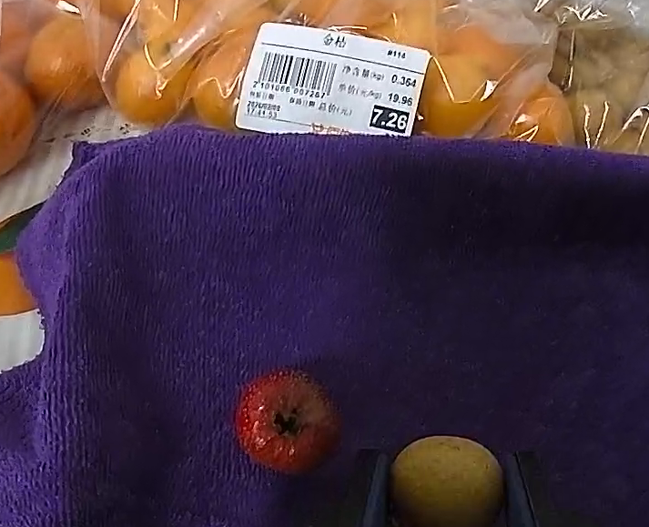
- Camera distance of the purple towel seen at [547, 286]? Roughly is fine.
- 6 inches
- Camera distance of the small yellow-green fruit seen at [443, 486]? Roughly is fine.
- 4 inches
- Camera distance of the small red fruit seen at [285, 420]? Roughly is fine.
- 4 inches
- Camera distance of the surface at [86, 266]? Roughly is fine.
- 5 inches
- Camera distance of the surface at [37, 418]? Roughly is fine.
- 4 inches
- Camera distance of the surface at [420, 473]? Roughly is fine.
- 4 inches
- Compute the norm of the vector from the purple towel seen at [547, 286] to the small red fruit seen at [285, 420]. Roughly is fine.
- 4 inches
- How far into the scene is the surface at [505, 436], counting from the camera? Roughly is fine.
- 5 inches
